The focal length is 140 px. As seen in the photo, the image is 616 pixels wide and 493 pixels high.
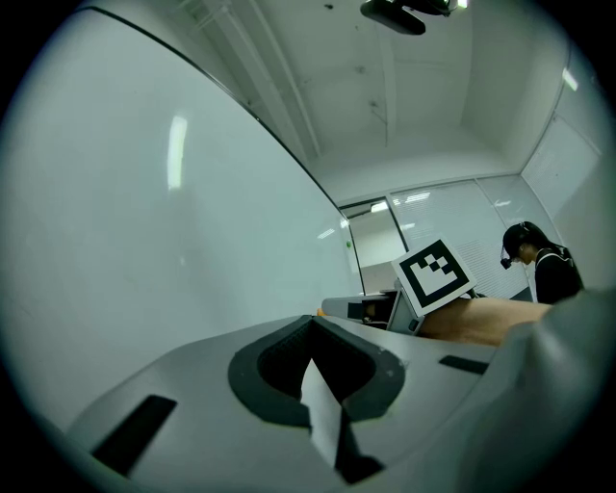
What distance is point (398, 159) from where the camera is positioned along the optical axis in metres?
1.516

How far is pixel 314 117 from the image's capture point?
1.608 m

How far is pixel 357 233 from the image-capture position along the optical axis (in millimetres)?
3201

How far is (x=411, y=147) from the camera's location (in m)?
1.521

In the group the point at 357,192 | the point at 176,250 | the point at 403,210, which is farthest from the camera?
the point at 357,192

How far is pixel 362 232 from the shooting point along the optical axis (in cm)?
315.0

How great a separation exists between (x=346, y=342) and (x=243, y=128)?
324 mm

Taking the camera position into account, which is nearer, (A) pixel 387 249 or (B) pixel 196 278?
(B) pixel 196 278

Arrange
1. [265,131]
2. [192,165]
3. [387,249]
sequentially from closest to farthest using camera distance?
[192,165], [265,131], [387,249]

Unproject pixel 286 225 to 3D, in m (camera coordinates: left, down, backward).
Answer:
(0.038, -0.032, -0.239)

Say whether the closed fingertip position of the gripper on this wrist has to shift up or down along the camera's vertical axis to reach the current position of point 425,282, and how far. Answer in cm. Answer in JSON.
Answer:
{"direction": "up", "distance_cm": 1.9}

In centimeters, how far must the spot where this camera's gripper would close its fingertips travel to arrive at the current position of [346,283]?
31.6

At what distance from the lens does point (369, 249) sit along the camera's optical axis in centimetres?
300.9

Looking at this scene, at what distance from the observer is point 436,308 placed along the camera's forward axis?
9.4cm

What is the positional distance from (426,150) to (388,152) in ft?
1.824

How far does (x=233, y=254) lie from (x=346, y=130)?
2464 mm

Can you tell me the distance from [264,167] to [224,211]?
13.3 centimetres

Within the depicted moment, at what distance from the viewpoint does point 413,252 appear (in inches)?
5.16

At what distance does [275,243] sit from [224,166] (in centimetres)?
12.4

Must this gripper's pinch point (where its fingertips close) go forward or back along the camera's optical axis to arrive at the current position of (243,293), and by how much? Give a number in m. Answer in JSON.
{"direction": "forward", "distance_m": 0.026}

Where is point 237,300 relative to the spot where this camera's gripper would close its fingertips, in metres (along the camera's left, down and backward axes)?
(0.077, 0.000, -0.017)

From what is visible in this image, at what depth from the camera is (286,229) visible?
0.771 feet

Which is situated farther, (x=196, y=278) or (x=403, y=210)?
(x=403, y=210)

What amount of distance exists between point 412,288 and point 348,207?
1.509 m

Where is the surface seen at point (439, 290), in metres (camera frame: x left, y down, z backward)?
(-0.114, 0.040, -0.099)

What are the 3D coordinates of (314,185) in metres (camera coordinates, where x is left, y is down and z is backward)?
(-0.016, -0.185, -0.428)

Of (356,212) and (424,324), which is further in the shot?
(356,212)
